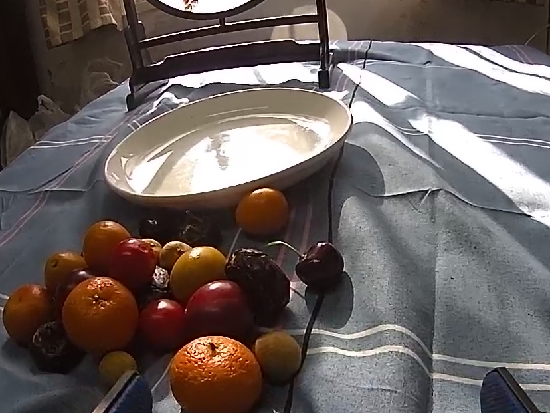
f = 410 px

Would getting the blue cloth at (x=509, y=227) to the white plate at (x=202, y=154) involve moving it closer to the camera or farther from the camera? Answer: Farther
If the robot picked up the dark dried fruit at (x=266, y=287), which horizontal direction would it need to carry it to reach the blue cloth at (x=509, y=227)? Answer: Right
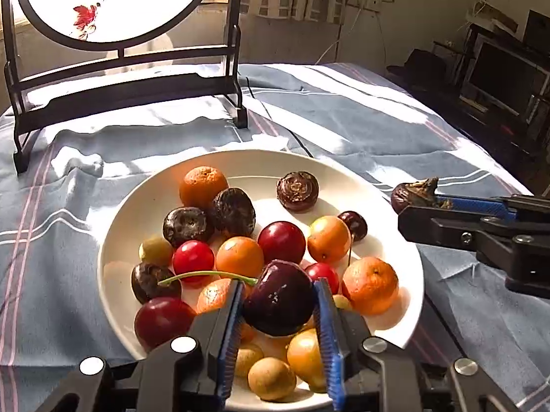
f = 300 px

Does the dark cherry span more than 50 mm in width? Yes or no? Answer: No
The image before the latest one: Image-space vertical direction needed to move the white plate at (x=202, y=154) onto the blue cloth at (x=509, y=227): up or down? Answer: Down
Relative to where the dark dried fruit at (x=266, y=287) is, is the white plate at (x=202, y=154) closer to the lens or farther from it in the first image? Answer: Farther
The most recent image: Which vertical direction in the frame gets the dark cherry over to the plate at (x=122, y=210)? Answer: Up
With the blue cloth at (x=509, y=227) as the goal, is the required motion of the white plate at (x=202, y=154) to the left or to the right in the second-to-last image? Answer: Right
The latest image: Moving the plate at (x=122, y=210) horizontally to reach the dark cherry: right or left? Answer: Right
